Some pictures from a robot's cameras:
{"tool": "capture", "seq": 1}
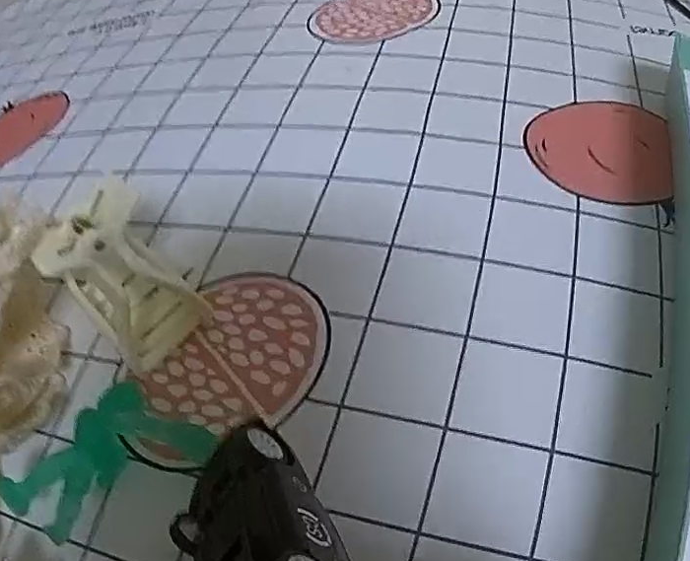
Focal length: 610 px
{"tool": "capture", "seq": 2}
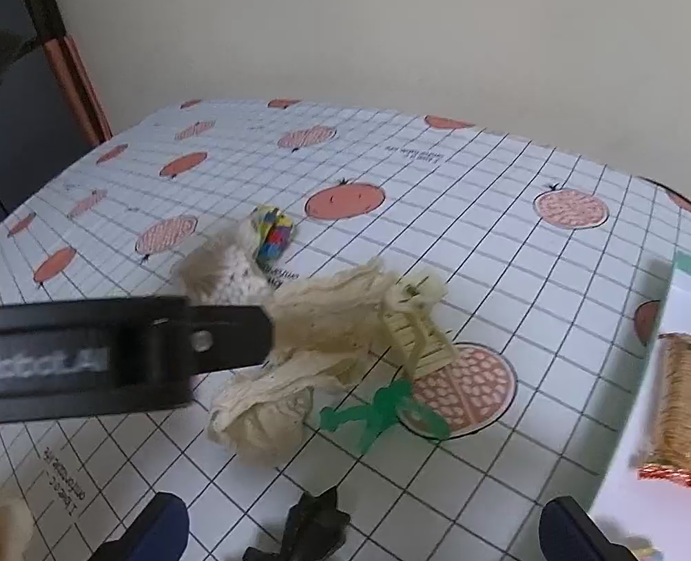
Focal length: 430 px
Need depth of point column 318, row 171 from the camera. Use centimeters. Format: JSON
{"answer_cm": 43.9}
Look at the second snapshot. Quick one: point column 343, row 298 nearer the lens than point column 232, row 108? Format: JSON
{"answer": true}
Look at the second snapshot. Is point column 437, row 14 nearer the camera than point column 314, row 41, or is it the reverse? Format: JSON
{"answer": "point column 437, row 14"}
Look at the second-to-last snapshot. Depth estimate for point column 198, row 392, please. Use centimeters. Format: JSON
{"answer_cm": 17.3}
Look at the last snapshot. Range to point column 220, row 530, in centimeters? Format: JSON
{"answer_cm": 18.1}
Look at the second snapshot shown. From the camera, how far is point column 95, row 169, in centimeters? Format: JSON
{"answer_cm": 66.8}
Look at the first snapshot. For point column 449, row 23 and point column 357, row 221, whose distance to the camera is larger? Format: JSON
{"answer": "point column 449, row 23"}
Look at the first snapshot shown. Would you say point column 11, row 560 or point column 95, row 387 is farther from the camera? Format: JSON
{"answer": "point column 95, row 387"}
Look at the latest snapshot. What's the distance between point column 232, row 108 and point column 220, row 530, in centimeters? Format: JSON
{"answer_cm": 69.0}
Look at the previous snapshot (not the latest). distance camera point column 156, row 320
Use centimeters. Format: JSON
{"answer_cm": 18.1}
